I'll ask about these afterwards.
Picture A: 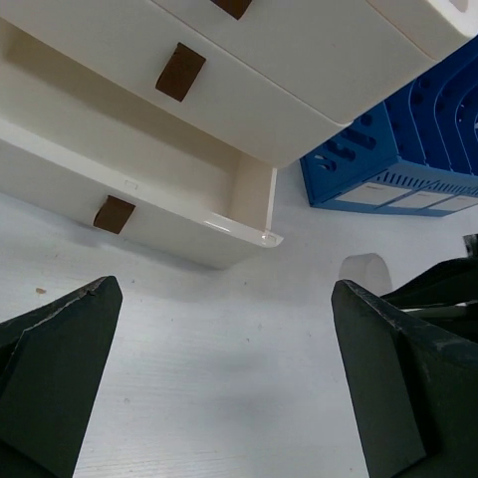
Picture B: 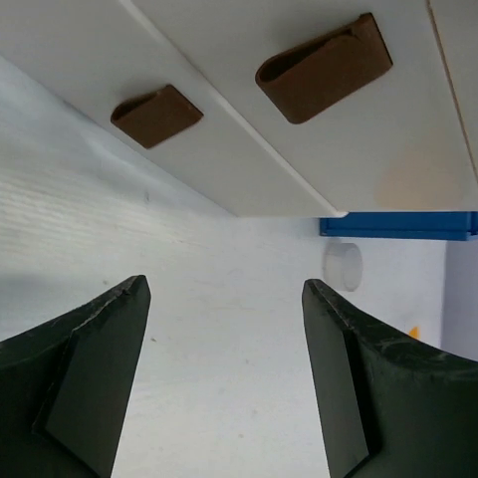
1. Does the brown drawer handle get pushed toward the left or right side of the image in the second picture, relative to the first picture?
Right.
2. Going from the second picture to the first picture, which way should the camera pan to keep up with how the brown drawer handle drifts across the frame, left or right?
Left.
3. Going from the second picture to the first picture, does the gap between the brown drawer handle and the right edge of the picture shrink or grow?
Grow.
